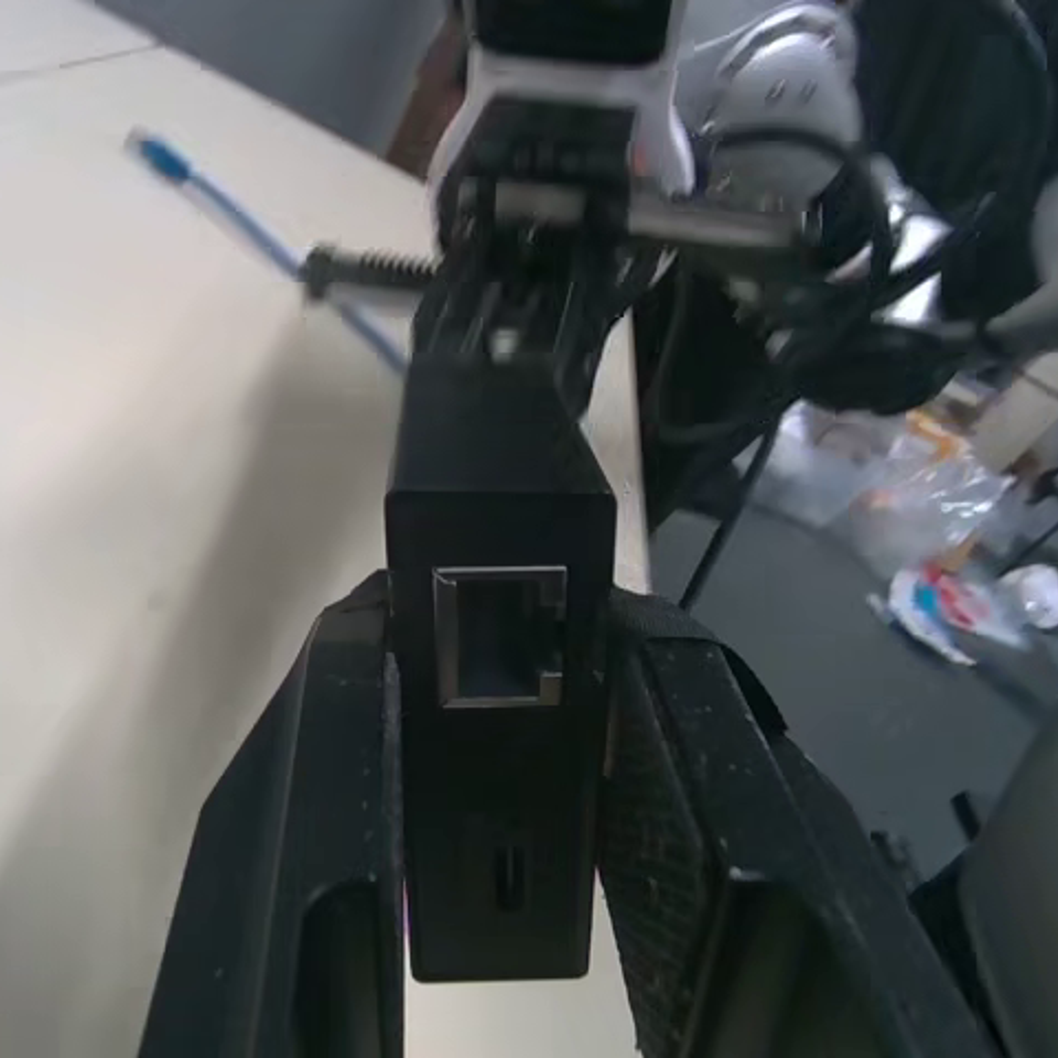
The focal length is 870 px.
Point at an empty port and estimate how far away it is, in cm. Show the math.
Position in the image: (501, 635)
Opposite edges: (500, 567), (500, 706)
Size in pixels = 706 - 567 = 139 px
Actual size ~ 1.3 cm
Distance from the camera = focal length * actual size / size in pixels = 870 * 1.3 / 139 = 8.1 cm
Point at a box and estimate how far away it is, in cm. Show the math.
Position in the image: (501, 532)
Opposite edges: (400, 671), (600, 671)
Size in pixels = 600 - 400 = 200 px
Actual size ~ 1.8 cm
Distance from the camera = focal length * actual size / size in pixels = 870 * 1.8 / 200 = 7.8 cm
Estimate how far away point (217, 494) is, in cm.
27.2
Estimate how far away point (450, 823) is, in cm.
8.4
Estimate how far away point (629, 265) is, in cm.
19.6
